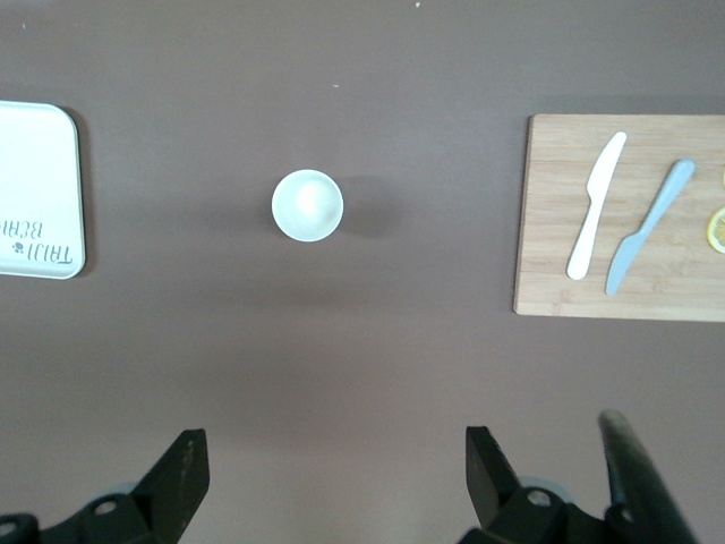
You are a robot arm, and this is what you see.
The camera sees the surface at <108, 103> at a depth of 0.536m.
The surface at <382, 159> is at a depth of 0.529m.
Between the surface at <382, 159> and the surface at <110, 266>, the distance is 0.386m.
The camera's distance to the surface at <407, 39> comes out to 0.498m.
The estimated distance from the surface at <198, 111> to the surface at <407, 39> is 0.263m.
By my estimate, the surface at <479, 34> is 0.492m from the camera.
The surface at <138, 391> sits 0.617m from the camera.
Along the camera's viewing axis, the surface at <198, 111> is 0.531m out.
